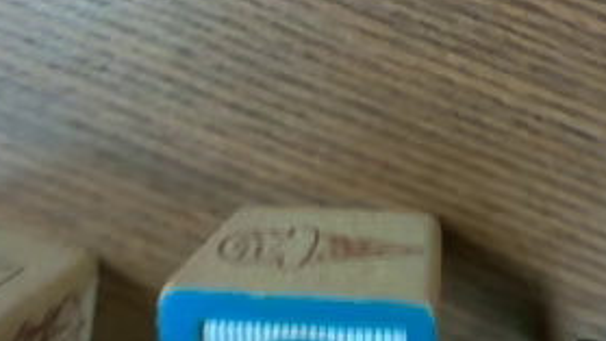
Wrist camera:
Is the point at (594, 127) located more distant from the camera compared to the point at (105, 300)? No
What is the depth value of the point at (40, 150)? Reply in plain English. The range from the camera to the point at (40, 150) is 112mm.
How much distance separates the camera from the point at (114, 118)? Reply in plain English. The point at (114, 118) has a depth from the camera of 108mm.
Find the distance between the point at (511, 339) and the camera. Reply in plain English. In camera coordinates, the point at (511, 339) has a depth of 103mm.
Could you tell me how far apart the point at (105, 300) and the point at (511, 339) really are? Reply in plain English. The vector from the point at (105, 300) to the point at (511, 339) has a length of 63mm.
